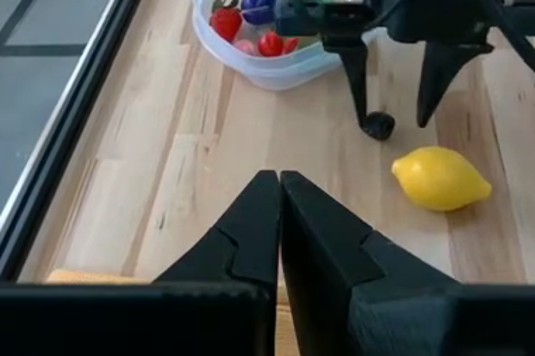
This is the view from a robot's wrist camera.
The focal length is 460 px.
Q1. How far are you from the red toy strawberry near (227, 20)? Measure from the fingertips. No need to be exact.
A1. 38 cm

